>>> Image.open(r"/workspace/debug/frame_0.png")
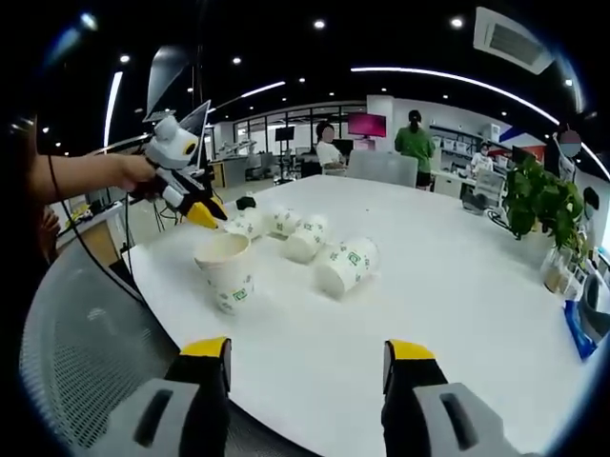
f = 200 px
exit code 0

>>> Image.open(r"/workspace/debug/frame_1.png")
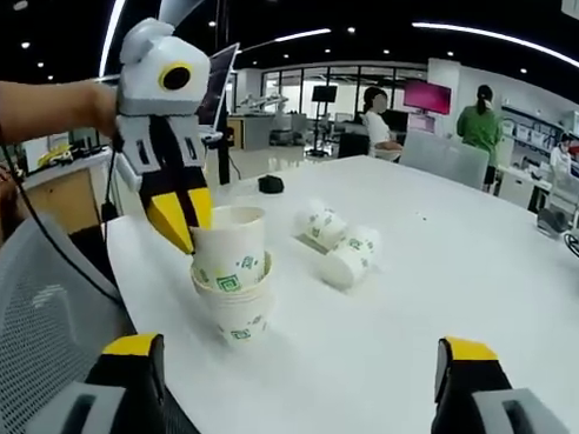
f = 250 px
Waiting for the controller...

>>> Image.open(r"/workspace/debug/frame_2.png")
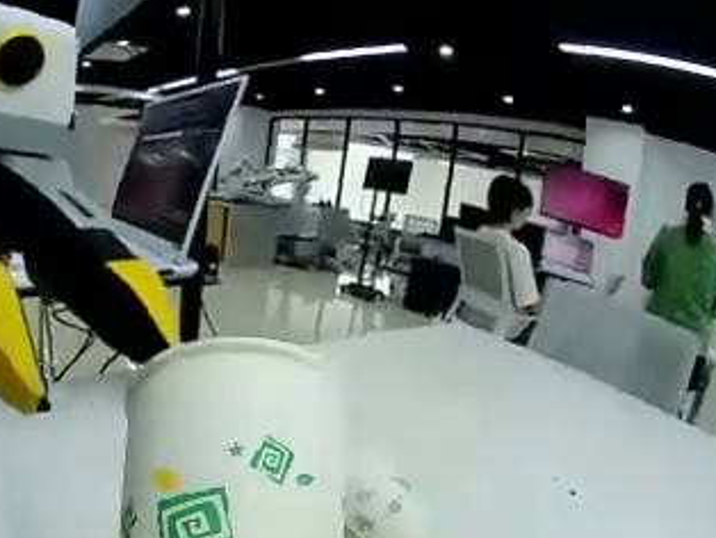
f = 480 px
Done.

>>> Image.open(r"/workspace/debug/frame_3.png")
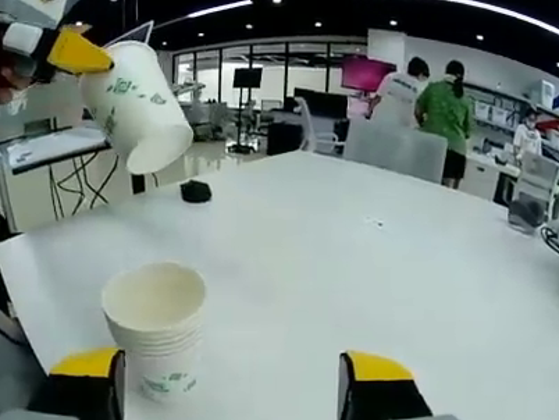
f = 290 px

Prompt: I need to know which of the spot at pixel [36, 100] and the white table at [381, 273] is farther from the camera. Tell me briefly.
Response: The spot at pixel [36, 100].

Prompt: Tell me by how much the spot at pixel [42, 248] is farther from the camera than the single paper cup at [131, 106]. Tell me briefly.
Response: Estimated 0.7 feet.

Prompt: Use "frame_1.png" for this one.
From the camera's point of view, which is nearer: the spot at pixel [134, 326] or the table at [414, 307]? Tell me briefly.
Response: the spot at pixel [134, 326]

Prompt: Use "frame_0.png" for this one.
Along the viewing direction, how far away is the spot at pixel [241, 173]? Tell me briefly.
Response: Close to 15.5 feet.

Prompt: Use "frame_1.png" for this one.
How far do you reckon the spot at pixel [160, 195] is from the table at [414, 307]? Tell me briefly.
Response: Roughly 1.0 feet.

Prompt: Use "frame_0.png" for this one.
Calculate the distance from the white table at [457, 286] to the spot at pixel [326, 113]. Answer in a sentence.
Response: They're about 19.1 feet apart.

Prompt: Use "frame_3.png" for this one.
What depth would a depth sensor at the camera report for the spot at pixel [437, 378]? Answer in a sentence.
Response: It's about 0.8 feet away.

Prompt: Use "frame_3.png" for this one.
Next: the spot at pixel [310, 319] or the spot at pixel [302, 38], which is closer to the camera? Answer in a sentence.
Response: The nearer one is the spot at pixel [310, 319].

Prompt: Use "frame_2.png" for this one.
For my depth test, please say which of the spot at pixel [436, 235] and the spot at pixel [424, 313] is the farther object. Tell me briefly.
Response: Looks like the spot at pixel [436, 235].

